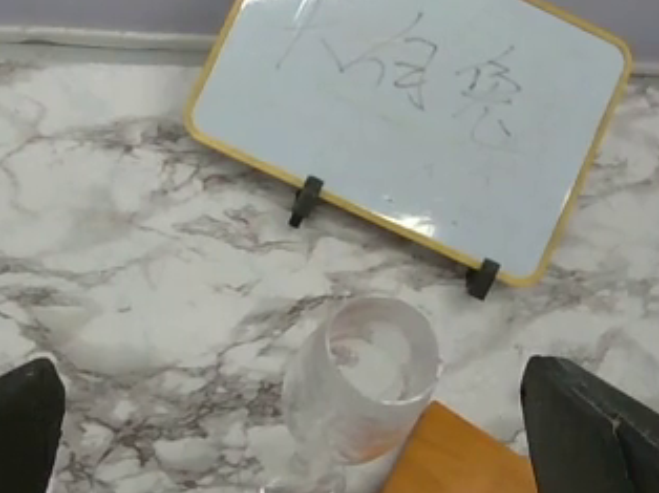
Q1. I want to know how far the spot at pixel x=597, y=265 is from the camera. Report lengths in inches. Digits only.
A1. 27

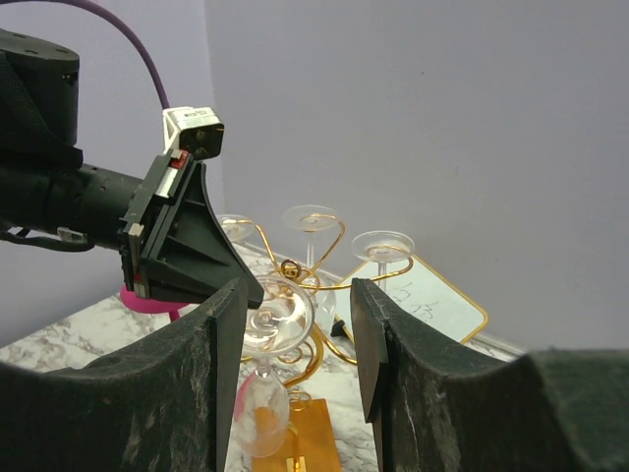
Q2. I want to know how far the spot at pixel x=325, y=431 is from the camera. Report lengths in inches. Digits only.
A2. 22

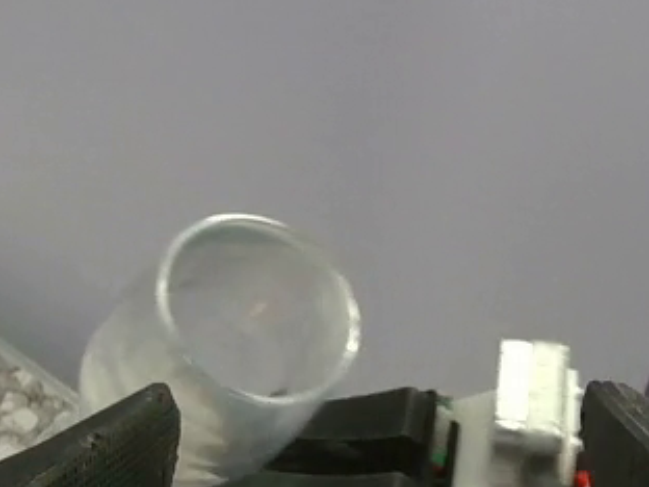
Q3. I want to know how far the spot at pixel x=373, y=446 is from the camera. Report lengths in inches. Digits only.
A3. 12

